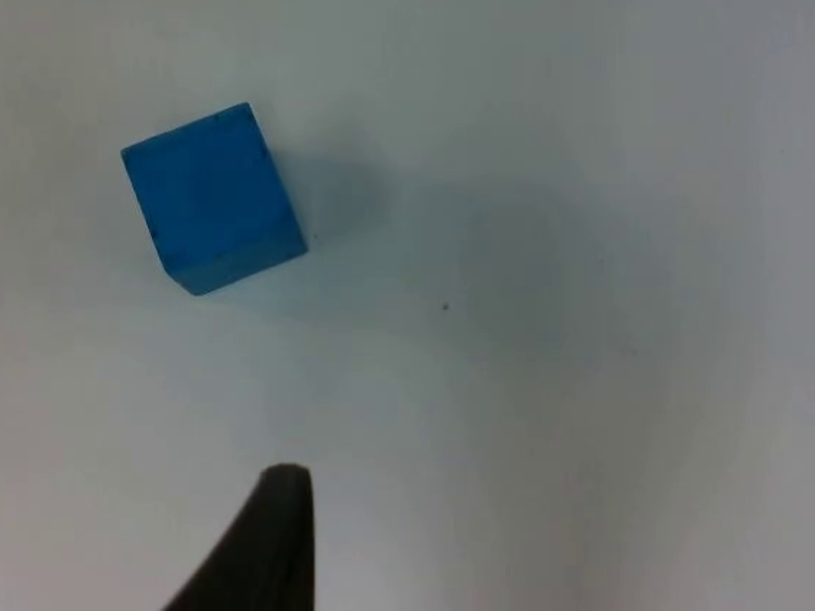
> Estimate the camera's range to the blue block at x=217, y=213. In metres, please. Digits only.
0.308
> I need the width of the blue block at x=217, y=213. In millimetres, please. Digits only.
48
